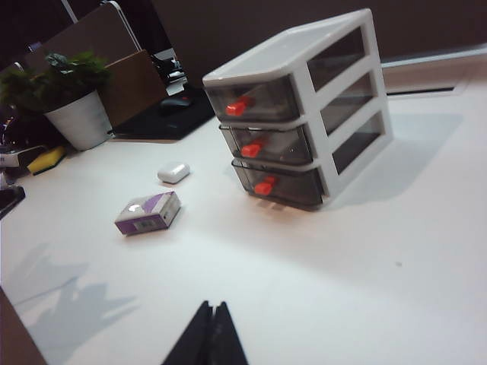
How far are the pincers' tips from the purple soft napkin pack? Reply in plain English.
About 38.4 centimetres from the purple soft napkin pack.
